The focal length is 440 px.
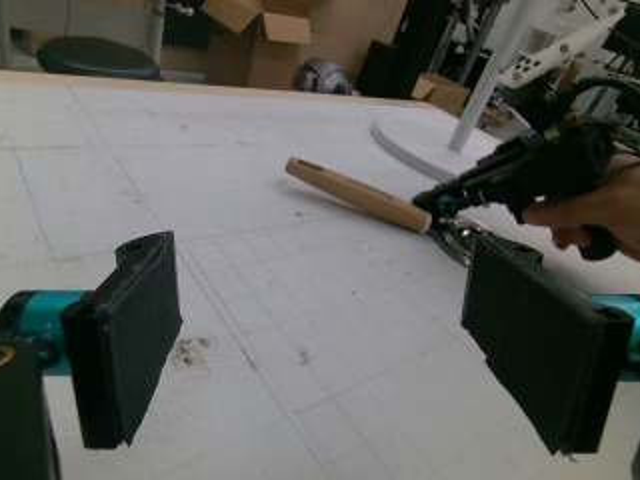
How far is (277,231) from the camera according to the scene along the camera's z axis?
298 mm

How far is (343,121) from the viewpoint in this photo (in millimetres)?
555

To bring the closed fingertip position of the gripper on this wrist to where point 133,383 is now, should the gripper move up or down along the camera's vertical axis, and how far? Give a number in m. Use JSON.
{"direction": "down", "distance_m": 0.017}

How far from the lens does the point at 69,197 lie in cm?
25.8

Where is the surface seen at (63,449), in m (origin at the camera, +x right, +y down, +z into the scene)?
(-0.090, 0.073, 0.143)

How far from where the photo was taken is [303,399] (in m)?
0.194

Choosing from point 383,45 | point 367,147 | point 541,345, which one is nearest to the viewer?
point 541,345

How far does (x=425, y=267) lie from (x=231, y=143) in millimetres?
206

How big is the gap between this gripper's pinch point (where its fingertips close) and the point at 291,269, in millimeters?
156

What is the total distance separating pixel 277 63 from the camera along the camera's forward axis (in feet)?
7.396

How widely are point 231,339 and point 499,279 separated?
14.3cm

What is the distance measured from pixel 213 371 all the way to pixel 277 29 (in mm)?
2194

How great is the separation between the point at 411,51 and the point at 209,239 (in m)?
1.744

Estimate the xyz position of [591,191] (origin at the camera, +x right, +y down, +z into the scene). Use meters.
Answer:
(0.189, -0.034, 0.321)

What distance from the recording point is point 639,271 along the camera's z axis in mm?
437

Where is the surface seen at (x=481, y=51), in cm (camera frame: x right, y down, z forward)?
(124.0, -146.9, 348.2)

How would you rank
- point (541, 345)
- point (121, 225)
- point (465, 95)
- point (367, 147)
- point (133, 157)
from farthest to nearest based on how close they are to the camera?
point (465, 95), point (367, 147), point (133, 157), point (121, 225), point (541, 345)

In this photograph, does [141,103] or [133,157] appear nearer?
[133,157]

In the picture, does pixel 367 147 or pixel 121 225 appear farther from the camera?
pixel 367 147

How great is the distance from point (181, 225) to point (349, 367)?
136 millimetres

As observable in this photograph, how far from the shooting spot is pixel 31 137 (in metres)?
0.302

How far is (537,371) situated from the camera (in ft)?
0.274

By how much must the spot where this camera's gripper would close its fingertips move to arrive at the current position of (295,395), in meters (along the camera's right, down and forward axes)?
(-0.010, 0.062, 0.080)

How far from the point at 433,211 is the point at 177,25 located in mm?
2498

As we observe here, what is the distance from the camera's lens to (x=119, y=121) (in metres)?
0.366

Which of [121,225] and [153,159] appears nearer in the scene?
[121,225]

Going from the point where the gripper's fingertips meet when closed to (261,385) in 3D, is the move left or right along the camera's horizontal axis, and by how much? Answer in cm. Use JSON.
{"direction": "left", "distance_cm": 2.6}
